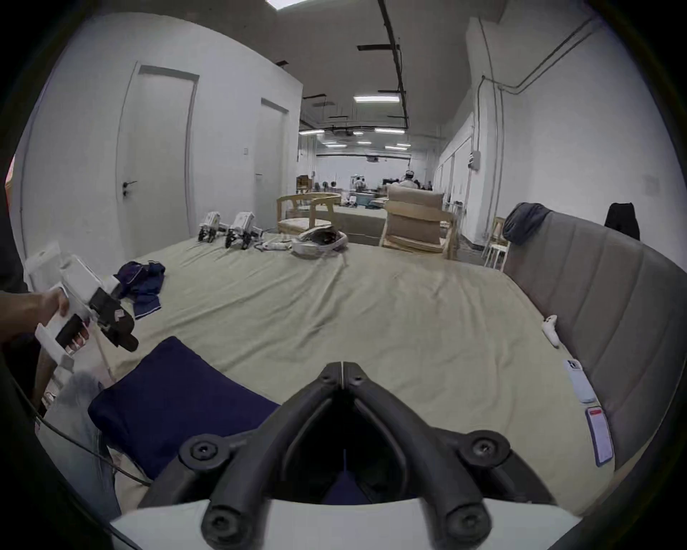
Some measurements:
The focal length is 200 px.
Q1. How far back from the lens is pixel [232, 292] in inches? Number only.
A1. 21.9

Q2. In three-dimensional space, how far apart are pixel [337, 119] and pixel [447, 366] in inches? Number only.
A2. 392.3

Q3. Quick one: depth of pixel [469, 198] in inches? Number only.
A3. 138.0

Q4. If I'm looking through this camera, how far away is pixel [427, 377] in inches? Number only.
A4. 12.9

Q5. Given pixel [447, 366] and pixel [354, 382], return the one closer to the camera.
A5. pixel [354, 382]

Q6. What's the z-distance of pixel [337, 119] from the camera in inches? Number only.
A6. 287.4

